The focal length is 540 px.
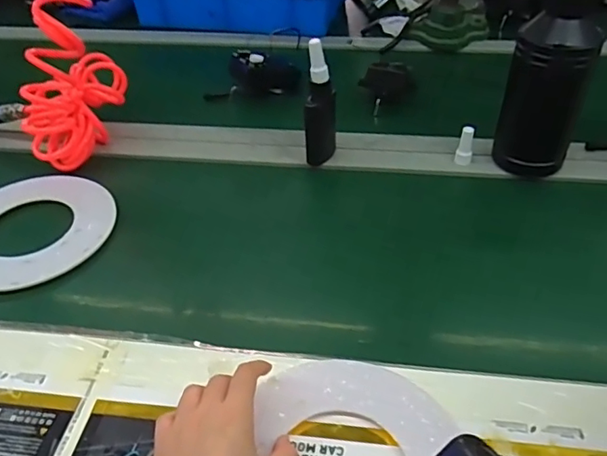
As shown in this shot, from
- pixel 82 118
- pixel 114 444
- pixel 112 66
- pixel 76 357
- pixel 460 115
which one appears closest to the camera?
pixel 114 444

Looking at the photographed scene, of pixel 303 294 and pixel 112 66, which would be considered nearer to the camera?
pixel 112 66

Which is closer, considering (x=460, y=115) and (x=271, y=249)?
(x=271, y=249)

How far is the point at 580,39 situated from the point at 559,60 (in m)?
0.03

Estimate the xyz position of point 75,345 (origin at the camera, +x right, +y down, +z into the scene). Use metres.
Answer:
(-0.212, 0.109, 0.504)

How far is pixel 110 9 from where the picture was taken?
1119 mm

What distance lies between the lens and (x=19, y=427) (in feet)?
1.46

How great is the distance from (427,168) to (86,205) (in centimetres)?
43.2

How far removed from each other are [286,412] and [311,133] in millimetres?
375

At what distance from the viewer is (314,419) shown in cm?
43.6

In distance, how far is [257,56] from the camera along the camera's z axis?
2.827ft

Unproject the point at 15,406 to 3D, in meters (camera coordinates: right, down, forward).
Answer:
(-0.243, 0.151, 0.458)

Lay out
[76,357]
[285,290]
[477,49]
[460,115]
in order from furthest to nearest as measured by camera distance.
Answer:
[460,115] → [477,49] → [285,290] → [76,357]

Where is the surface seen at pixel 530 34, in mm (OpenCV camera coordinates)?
(260, -221, 621)

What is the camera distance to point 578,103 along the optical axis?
25.19 inches

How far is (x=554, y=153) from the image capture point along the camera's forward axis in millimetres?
672

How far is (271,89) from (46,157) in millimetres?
375

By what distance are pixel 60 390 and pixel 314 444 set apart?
225mm

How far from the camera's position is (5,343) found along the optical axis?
50.2 cm

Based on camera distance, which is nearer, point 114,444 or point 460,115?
point 114,444

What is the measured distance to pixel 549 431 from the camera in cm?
42.9

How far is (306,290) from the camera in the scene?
2.910 feet

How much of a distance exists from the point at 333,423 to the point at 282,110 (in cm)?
62.4
